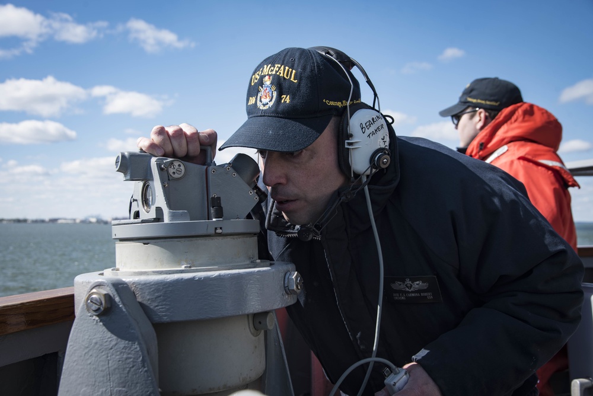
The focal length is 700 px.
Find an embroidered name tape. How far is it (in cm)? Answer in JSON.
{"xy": [412, 289], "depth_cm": 114.1}
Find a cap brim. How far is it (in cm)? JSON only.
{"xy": [277, 133], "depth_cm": 108.1}
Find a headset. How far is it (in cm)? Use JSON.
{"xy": [354, 140], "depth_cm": 111.8}
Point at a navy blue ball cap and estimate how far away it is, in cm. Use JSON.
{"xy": [293, 100], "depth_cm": 109.9}
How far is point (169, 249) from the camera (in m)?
0.939
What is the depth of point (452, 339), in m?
1.057
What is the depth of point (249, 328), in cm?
97.6
